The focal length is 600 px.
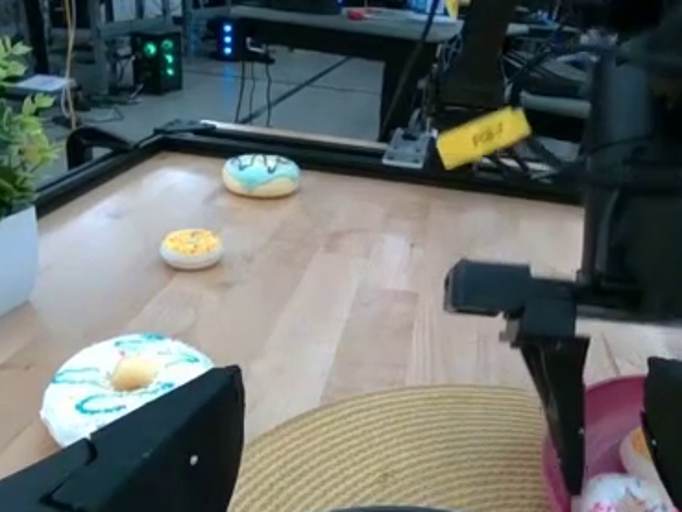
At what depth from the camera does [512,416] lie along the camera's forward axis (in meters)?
0.345

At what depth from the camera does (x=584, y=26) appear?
25.8 centimetres

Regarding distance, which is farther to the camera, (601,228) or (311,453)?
(311,453)

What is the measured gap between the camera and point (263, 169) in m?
0.658

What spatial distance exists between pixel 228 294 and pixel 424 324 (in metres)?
0.151

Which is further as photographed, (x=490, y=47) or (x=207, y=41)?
(x=207, y=41)

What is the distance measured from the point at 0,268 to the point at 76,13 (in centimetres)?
379.9

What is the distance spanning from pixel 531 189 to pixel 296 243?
32.7cm

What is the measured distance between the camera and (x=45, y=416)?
0.991ft

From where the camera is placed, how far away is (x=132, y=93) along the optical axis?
3796 millimetres

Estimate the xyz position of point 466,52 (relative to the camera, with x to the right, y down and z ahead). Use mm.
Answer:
(134, -215, 631)

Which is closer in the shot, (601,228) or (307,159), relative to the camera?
(601,228)

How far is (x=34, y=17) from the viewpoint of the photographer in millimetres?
3591

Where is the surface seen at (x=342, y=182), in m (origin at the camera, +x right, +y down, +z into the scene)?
(0.004, -0.089, 0.732)

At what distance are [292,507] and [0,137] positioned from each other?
274mm

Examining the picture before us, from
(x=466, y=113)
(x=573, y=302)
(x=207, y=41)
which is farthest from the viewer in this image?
(x=207, y=41)

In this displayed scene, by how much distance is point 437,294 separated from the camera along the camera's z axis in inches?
19.05

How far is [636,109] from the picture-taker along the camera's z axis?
23.0cm

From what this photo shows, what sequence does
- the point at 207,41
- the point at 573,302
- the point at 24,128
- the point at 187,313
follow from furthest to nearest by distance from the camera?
the point at 207,41 → the point at 187,313 → the point at 24,128 → the point at 573,302

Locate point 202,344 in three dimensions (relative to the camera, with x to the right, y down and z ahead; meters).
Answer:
(-0.091, 0.059, 0.403)

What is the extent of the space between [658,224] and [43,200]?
54.2 centimetres

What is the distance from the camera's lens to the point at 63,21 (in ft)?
12.109

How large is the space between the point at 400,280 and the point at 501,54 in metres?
0.296
